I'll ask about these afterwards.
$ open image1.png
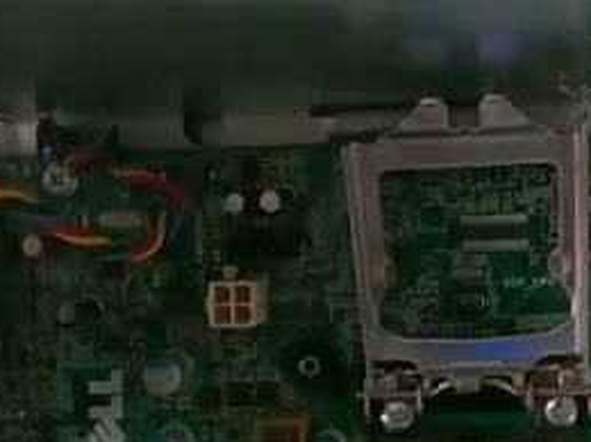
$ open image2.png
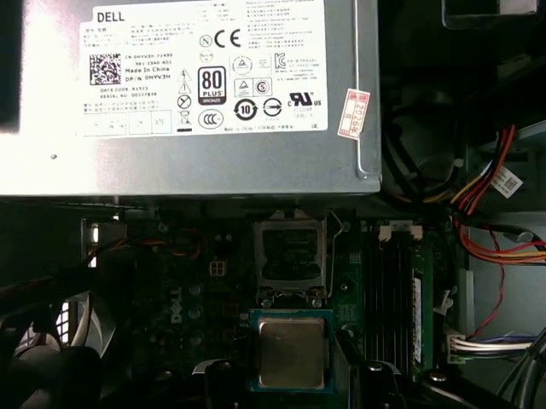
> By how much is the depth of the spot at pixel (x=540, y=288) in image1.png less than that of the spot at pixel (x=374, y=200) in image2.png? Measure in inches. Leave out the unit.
1.9
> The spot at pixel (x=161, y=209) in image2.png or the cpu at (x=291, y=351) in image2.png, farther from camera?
spot at pixel (x=161, y=209) in image2.png
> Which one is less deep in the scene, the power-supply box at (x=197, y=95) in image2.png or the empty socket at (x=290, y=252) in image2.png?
power-supply box
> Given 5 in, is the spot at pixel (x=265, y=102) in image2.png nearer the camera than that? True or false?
True.
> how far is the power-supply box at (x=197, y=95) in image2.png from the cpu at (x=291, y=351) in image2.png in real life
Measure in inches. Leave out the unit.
4.5
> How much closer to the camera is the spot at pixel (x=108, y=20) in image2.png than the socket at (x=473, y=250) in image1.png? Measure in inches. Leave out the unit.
3.6
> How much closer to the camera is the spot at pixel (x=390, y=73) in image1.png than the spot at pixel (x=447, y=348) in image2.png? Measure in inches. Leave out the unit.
2.3
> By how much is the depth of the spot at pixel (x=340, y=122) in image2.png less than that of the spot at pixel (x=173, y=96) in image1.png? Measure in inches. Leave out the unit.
3.3
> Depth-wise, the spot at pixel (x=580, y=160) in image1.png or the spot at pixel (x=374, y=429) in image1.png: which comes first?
spot at pixel (x=580, y=160) in image1.png
